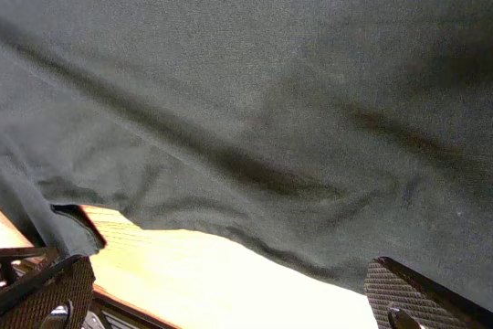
Going by the hand-eye camera, the hand must shift toward the garment at x=298, y=127 up.
In this image, the garment at x=298, y=127 sits on the gripper's right.
In the pointing direction, the distance still to close between the jaws and the garment at x=298, y=127 is 7.9 centimetres.
